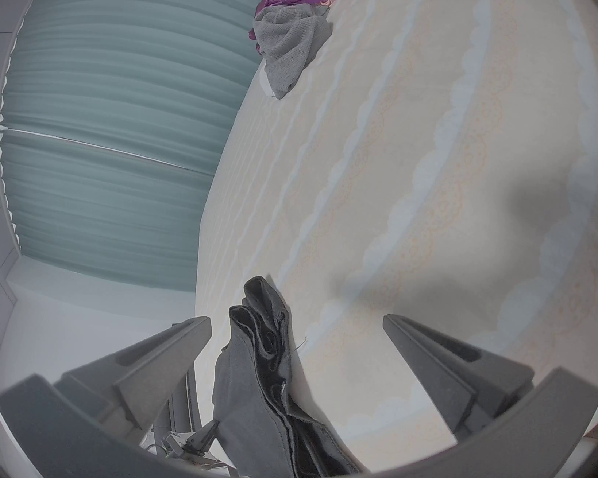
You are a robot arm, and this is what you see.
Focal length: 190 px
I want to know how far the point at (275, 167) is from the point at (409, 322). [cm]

about 26 centimeters

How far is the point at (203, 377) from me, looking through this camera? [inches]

about 19 inches

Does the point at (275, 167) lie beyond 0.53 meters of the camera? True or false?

false

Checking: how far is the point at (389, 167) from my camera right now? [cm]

about 11 centimeters

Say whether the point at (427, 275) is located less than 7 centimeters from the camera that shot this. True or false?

false

